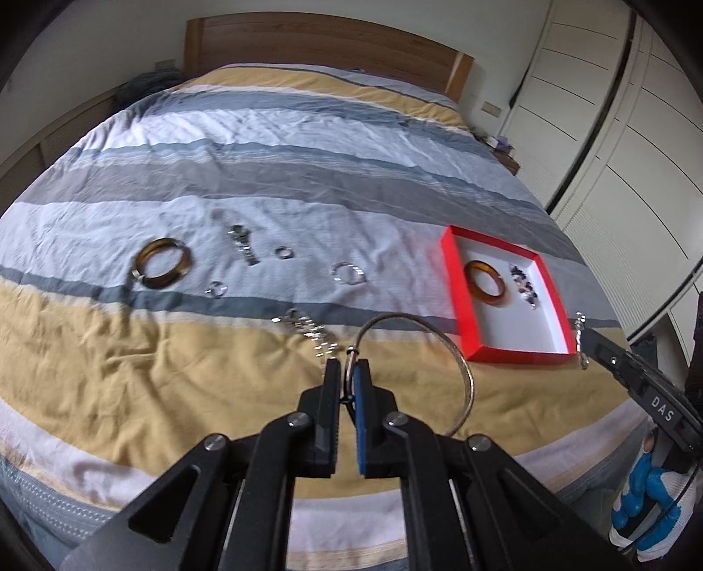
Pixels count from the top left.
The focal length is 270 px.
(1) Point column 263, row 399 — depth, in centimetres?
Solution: Its depth is about 21.2 cm.
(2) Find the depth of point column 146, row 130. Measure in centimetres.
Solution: About 51.4 cm from the camera.
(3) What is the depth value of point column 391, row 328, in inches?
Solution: 11.5 in.
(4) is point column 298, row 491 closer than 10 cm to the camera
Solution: Nope
